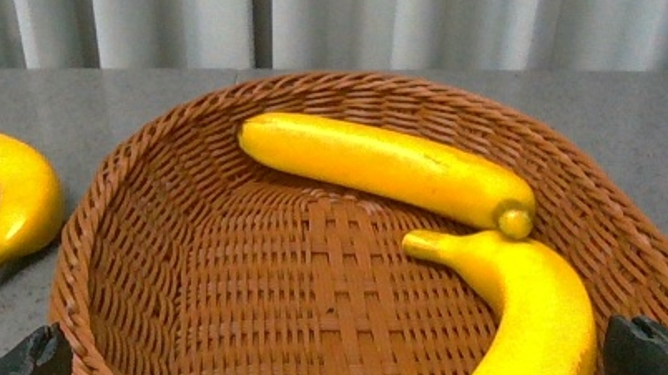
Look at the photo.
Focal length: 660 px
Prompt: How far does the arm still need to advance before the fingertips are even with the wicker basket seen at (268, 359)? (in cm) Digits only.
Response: 14.2

